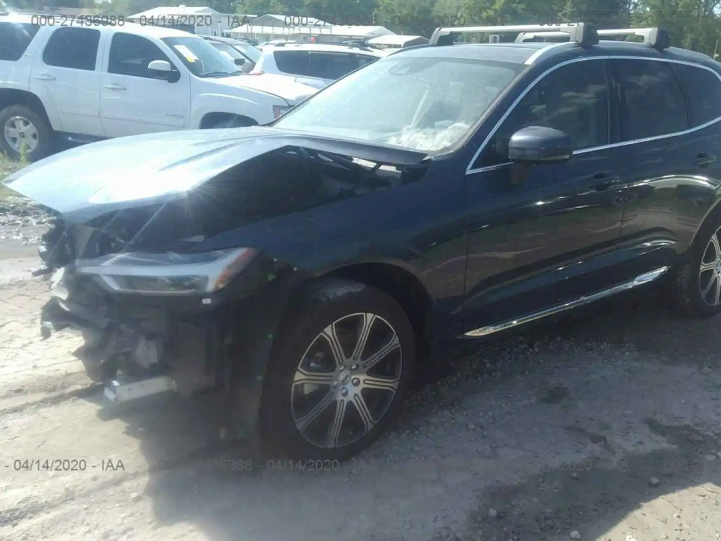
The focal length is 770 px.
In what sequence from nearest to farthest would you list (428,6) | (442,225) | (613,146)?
(442,225) < (613,146) < (428,6)

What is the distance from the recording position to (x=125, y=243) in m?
3.32

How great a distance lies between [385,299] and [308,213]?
559 mm

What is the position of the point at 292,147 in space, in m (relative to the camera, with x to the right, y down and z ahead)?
(-0.31, -0.56, 3.53)

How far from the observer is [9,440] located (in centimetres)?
378

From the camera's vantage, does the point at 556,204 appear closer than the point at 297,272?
No

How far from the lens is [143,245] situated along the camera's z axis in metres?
3.26

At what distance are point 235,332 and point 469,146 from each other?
157 centimetres

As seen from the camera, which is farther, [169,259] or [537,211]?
[537,211]

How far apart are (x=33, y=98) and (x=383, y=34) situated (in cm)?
2950

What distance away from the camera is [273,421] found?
3311 millimetres

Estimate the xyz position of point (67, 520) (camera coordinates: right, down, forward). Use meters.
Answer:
(-1.20, 1.03, 3.23)

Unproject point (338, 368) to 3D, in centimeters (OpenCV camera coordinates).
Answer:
(-10, 44, 351)

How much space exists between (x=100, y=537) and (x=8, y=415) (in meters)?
1.19

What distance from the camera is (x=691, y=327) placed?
18.0ft

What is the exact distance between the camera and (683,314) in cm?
558

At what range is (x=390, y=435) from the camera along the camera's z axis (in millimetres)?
3922

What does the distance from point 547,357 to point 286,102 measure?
209 inches

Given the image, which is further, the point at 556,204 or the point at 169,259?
the point at 556,204

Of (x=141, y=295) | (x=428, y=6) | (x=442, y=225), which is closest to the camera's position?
(x=141, y=295)

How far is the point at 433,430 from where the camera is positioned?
396 centimetres

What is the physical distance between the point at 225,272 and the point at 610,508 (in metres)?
1.96

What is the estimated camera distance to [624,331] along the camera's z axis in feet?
17.7
